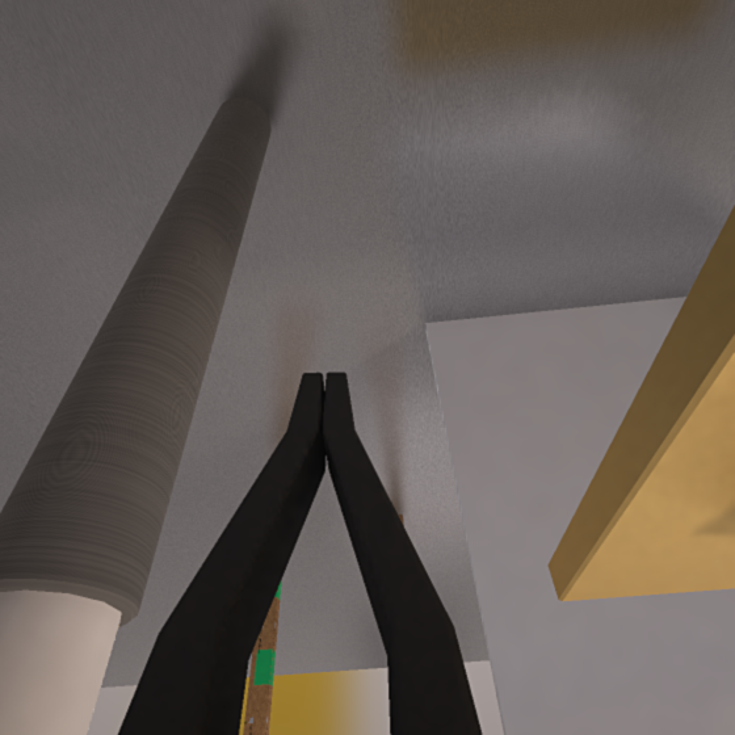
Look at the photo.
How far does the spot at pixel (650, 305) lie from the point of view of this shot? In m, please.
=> 1.074
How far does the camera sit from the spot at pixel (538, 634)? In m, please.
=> 0.641
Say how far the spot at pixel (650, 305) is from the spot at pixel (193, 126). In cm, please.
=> 104.0
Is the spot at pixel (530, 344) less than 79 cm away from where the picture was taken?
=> no
